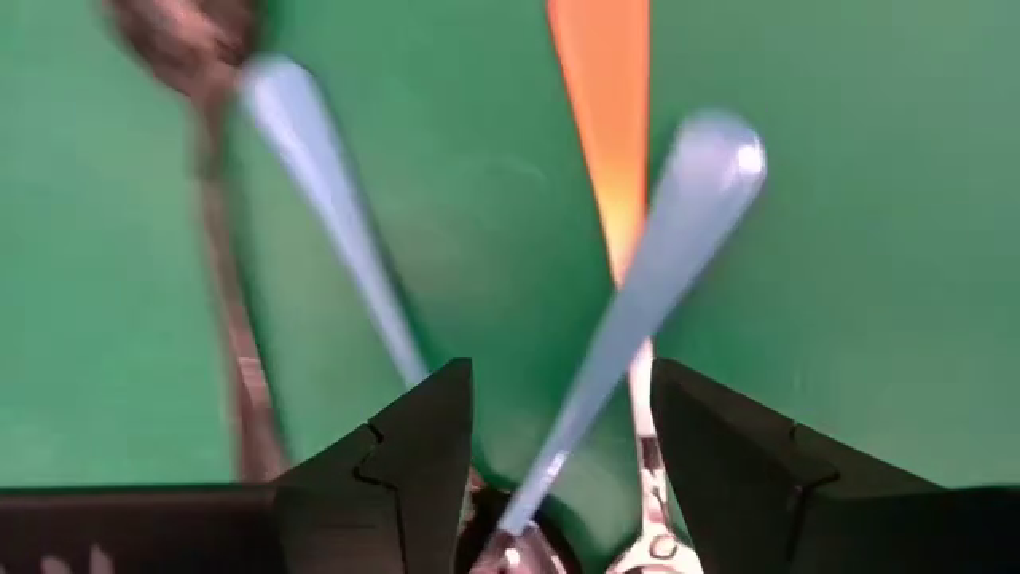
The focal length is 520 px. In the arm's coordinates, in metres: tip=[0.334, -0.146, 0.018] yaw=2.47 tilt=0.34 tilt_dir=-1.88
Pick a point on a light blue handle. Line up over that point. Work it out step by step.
Light blue handle: pixel (639, 303)
Where the gripper would land: (565, 365)
Gap right in the picture ≈ 0.017 m
Gap up in the picture ≈ 0.015 m
Picture right, in the arm's axes = (cos(yaw), sin(yaw)) = (cos(2.47), sin(2.47)) = (-0.783, 0.622)
Picture up, in the arm's axes = (-sin(yaw), cos(yaw)) = (-0.622, -0.783)
Move = gap right × picture right + gap up × picture up = 0.017 × (-0.783, 0.622) + 0.015 × (-0.622, -0.783) = (-0.023, -0.001) m
Goal = tip + move = (0.334, -0.146) + (-0.023, -0.001) = (0.311, -0.147) m
Distance to move = √((-0.023)² + (-0.001)²) = 0.023 m
Lined up to begin with (within 0.02 m)? 0.023 ≥ 0.02, so no
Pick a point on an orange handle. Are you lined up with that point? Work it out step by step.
Orange handle: pixel (606, 96)
Where the gripper would land: (565, 365)
Gap right in the picture ≈ 0.010 m
Gap up in the picture ≈ 0.064 m
Picture right, in the arm's axes = (cos(yaw), sin(yaw)) = (cos(2.47), sin(2.47)) = (-0.783, 0.622)
Picture up, in the arm's axes = (-sin(yaw), cos(yaw)) = (-0.622, -0.783)
Move = gap right × picture right + gap up × picture up = 0.010 × (-0.783, 0.622) + 0.064 × (-0.622, -0.783) = (-0.048, -0.044) m
Goal = tip + move = (0.334, -0.146) + (-0.048, -0.044) = (0.286, -0.190) m
Distance to move = √((-0.048)² + (-0.044)²) = 0.065 m
Lined up (within 0.02 m)? 0.065 ≥ 0.02, so no
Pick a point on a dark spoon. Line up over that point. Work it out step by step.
Dark spoon: pixel (215, 190)
Where the gripper would land: (565, 365)
Gap right in the picture ≈ -0.091 m
Gap up in the picture ≈ 0.045 m
Picture right, in the arm's axes = (cos(yaw), sin(yaw)) = (cos(2.47), sin(2.47)) = (-0.783, 0.622)
Picture up, in the arm's axes = (-sin(yaw), cos(yaw)) = (-0.622, -0.783)
Move = gap right × picture right + gap up × picture up = -0.091 × (-0.783, 0.622) + 0.045 × (-0.622, -0.783) = (0.043, -0.092) m
Goal = tip + move = (0.334, -0.146) + (0.043, -0.092) = (0.377, -0.238) m
Distance to move = √(0.043² + (-0.092)²) = 0.102 m
Lined up to begin with (within 0.02 m)? 0.102 ≥ 0.02, so no
